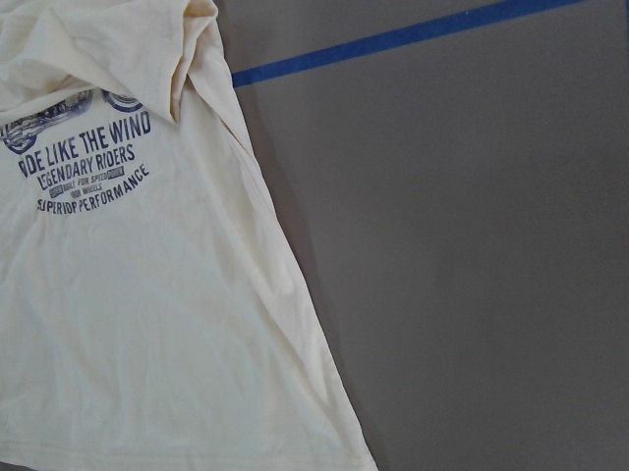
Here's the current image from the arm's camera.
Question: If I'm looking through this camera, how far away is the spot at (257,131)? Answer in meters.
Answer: 0.309 meters

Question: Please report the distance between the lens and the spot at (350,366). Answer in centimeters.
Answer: 29.9 centimeters

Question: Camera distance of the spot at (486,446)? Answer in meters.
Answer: 0.270 meters

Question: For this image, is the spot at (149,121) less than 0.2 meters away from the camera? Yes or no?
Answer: no

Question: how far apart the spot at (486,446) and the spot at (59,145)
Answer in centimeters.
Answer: 39.1 centimeters

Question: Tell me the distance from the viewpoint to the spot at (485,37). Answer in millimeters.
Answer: 249 millimeters

